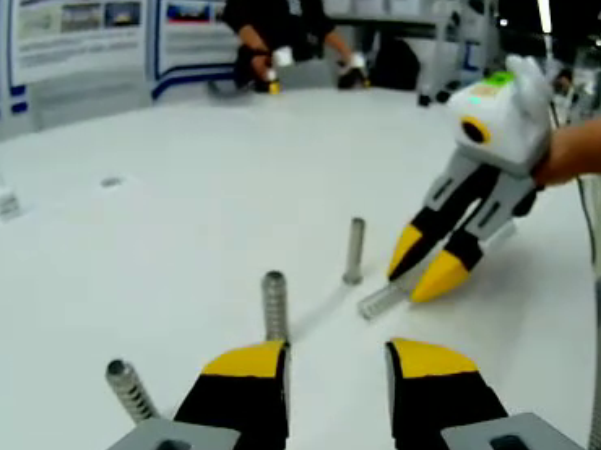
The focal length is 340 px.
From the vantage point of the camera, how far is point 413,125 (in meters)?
0.86

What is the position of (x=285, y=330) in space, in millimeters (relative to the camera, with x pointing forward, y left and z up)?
(219, 11, -69)

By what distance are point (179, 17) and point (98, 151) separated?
186.6 centimetres

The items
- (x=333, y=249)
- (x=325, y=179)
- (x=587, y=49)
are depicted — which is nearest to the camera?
(x=333, y=249)

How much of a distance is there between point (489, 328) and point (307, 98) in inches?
46.07

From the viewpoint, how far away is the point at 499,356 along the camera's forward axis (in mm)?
202

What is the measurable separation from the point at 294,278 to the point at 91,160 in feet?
1.57

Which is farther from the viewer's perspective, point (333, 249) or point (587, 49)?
point (587, 49)

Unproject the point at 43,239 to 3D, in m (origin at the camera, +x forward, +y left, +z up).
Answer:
(0.309, 0.289, -0.027)

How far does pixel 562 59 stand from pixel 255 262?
243.85 inches

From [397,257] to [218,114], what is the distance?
2.566 feet

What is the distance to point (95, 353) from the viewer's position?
197mm

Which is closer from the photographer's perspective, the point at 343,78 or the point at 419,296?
the point at 419,296

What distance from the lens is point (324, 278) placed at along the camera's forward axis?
29.1 centimetres

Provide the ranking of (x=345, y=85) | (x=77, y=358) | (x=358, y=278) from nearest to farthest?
1. (x=77, y=358)
2. (x=358, y=278)
3. (x=345, y=85)

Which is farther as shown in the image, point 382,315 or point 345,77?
point 345,77

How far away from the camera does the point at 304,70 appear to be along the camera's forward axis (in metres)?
1.56

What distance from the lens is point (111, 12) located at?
5.128 ft

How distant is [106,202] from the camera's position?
0.40 metres

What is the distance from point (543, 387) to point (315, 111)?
955mm

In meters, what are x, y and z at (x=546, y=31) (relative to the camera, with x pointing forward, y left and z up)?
(3.880, -3.992, 3.034)

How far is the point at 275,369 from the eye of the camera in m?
0.09

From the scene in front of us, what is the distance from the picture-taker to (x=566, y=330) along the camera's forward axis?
8.26 inches
